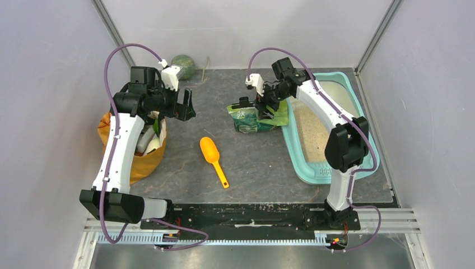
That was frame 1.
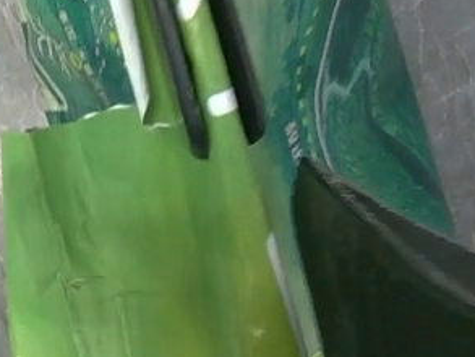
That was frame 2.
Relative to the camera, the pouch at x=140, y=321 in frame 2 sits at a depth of 15.7 centimetres.
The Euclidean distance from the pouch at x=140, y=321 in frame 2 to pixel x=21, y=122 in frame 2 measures 16.2 centimetres.
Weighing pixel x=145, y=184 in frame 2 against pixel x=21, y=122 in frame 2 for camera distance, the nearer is pixel x=145, y=184 in frame 2.
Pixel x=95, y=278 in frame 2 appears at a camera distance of 15.9 centimetres.
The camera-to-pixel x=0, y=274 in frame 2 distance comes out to 30.7 centimetres.
